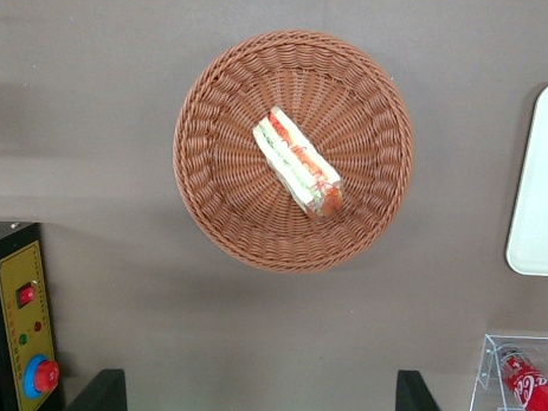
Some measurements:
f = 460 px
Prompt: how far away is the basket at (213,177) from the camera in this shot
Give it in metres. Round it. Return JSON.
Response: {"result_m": 0.62}

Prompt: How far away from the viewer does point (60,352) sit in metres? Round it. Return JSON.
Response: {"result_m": 0.70}

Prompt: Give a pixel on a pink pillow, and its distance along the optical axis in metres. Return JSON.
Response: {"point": null, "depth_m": null}

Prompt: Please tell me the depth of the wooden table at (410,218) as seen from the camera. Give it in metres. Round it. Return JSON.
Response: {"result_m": null}

